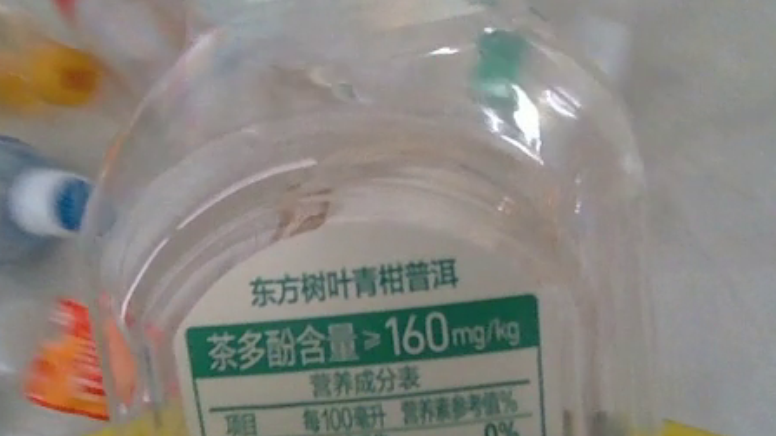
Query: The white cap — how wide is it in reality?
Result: 3 cm
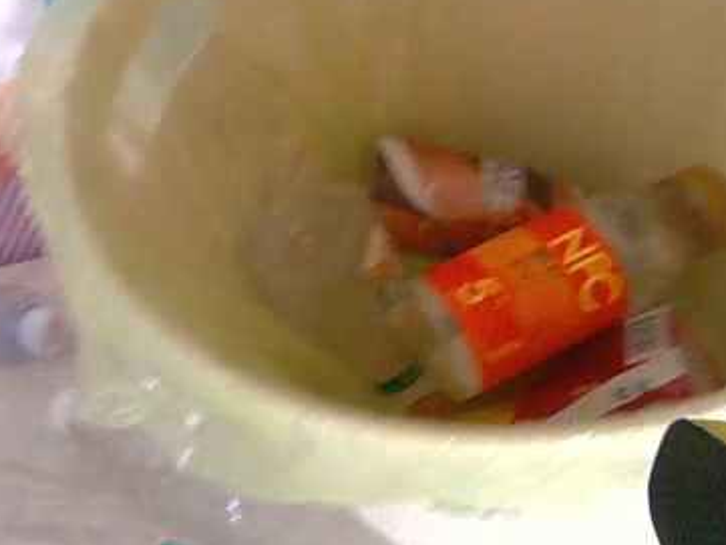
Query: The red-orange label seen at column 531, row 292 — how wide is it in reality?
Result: 7 cm
